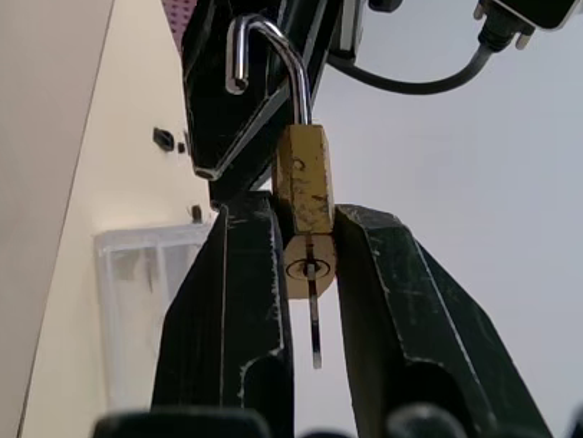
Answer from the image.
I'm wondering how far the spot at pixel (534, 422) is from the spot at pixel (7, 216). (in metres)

0.267 metres.

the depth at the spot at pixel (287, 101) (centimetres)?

11.8 centimetres.

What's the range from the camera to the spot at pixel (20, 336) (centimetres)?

28.0 centimetres.

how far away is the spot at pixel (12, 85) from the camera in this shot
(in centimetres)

28.1 centimetres.

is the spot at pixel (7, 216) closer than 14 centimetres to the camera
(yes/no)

No.

